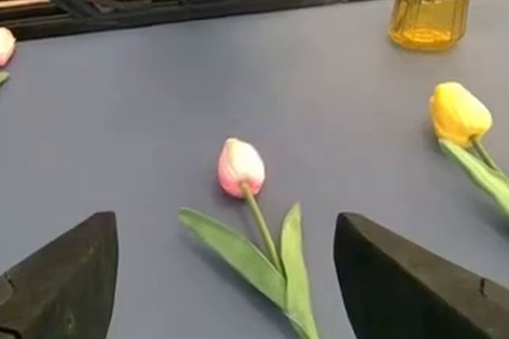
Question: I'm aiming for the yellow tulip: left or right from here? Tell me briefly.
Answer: I'm going with right.

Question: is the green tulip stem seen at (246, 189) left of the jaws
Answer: No.

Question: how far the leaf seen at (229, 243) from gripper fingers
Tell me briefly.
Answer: Distance is 178 mm.

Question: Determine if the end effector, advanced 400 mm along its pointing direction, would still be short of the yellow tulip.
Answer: No.

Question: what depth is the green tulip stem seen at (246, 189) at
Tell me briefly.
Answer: Estimated at 318 mm.

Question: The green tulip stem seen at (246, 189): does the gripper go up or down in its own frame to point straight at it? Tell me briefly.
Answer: It's down in the gripper's frame.

